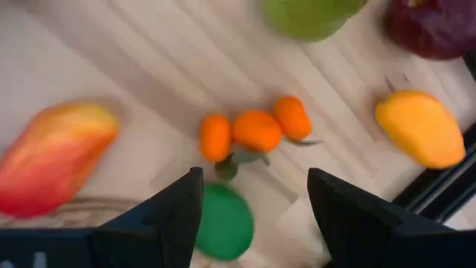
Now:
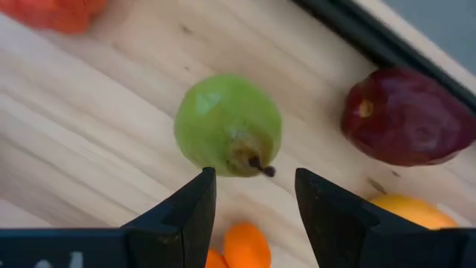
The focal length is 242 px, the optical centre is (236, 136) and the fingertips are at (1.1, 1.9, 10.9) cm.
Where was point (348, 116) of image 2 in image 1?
[395, 8]
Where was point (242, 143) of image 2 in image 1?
out of view
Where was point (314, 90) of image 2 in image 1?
out of view
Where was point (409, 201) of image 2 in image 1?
[416, 96]
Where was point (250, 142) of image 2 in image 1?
out of view
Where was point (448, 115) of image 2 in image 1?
out of view
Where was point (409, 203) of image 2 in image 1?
[416, 98]
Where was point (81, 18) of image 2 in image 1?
out of view
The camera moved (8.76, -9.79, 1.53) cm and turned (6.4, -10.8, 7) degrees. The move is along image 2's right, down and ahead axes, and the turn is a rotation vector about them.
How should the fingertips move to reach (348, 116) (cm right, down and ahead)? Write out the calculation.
In image 1: (395, 8)
Lens distortion: small
Without the rotation = (395, 8) rotated by (-6.4, 10.8, -7) degrees = (439, 2)
Disparity in y = 2 - 116 = -114 px
Pixels from centre = 2 - 136 = -134 px
Depth = (focal length * move down - pixels from centre * move ahead) / disparity = (242 * (-9.79) - (-134) * 1.53) / (-114) = (-2369.18 - (-205.02)) / (-114) = -2164.16 / (-114) = 19.0 cm
Right of the camera = (x - centre x) * depth / focal length = (348 - 236) * 19.0 / 242 = 8.8 cm
Down from the camera = (y - centre y) * depth / focal length = (116 - 136) * 19.0 / 242 = -1.6 cm
Offset = (right, down, depth) - fingertips = (8.8, -1.6, 19.0) - (1.1, 1.9, 10.9) = (7.7, -3.5, 8.1) cm
If I closed now, would that point be between the fingertips? no
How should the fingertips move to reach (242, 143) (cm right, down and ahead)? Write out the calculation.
In image 1: out of view, so can't triangulate
Depth by eye: about 13.3 cm
Right of the camera = (x - centre x) * depth / focal length = (242 - 236) * 13.3 / 242 = 0.3 cm
Down from the camera = (y - centre y) * depth / focal length = (143 - 136) * 13.3 / 242 = 0.4 cm
Offset = (right, down, depth) - fingertips = (0.3, 0.4, 13.3) - (1.1, 1.9, 10.9) = (-0.8, -1.5, 2.4) cm
If I closed now, would that point be between the fingertips? no
